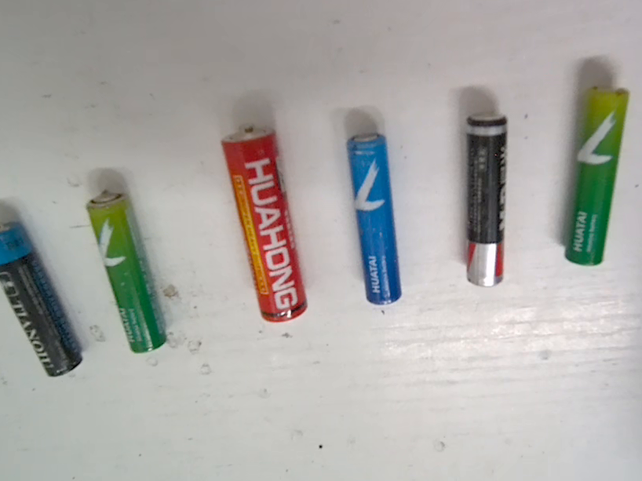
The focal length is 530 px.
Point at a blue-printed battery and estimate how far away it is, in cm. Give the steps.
Pixel: (368, 147)
Edges: (365, 134), (383, 304)
Span in the image = sqrt((383 - 365)^2 + (304 - 134)^2) = 171 px
Actual span: about 4.4 cm
Distance from the camera = focal length * actual span / span in the image = 530 * 4.4 / 171 = 13.6 cm
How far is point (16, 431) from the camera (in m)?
0.174
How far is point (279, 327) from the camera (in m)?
0.159
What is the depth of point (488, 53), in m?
0.131
